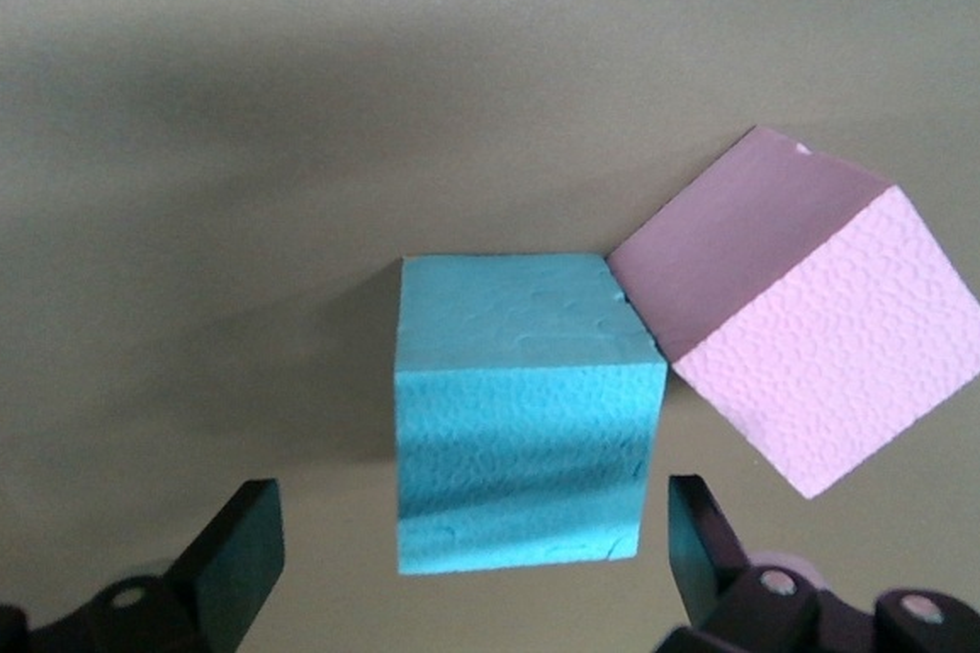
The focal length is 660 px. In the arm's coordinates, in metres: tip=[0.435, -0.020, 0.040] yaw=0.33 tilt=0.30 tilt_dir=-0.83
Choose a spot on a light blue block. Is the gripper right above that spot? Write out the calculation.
Light blue block: pixel (529, 368)
Spot straight below the gripper: (476, 487)
Gap right in the image: about 0.012 m
Gap up in the image: about 0.040 m
Image right, in the arm's axes = (cos(yaw), sin(yaw)) = (cos(0.33), sin(0.33)) = (0.946, 0.324)
Image up, in the arm's axes = (-sin(yaw), cos(yaw)) = (-0.324, 0.946)
Move = gap right * image right + gap up * image up = 0.012 * (0.946, 0.324) + 0.040 * (-0.324, 0.946) = (-0.002, 0.042) m
New position = tip + move = (0.435, -0.020) + (-0.002, 0.042) = (0.433, 0.022) m
Distance to move = sqrt((-0.002)^2 + 0.042^2) = 0.042 m
Lined up (within 0.02 m)? 0.042 >= 0.02, so no
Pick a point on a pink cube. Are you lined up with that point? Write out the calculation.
Pink cube: pixel (790, 283)
Spot straight below the gripper: (476, 487)
Gap right in the image: about 0.066 m
Gap up in the image: about 0.059 m
Image right, in the arm's axes = (cos(yaw), sin(yaw)) = (cos(0.33), sin(0.33)) = (0.946, 0.324)
Image up, in the arm's axes = (-sin(yaw), cos(yaw)) = (-0.324, 0.946)
Move = gap right * image right + gap up * image up = 0.066 * (0.946, 0.324) + 0.059 * (-0.324, 0.946) = (0.043, 0.077) m
New position = tip + move = (0.435, -0.020) + (0.043, 0.077) = (0.478, 0.057) m
Distance to move = sqrt(0.043^2 + 0.077^2) = 0.088 m
Lined up (within 0.02 m)? 0.088 >= 0.02, so no
